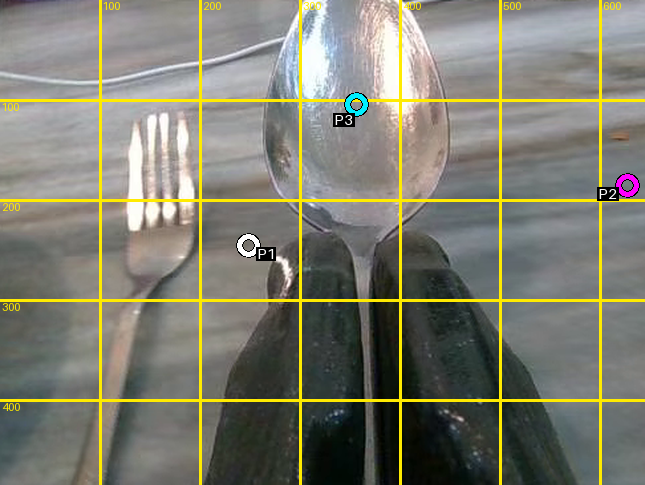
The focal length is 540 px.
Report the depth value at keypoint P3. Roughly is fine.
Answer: 5 inches
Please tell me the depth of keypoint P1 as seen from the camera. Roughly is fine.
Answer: 7 inches
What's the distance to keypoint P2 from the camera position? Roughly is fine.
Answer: 7 inches
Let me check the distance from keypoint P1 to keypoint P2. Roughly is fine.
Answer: 5 inches
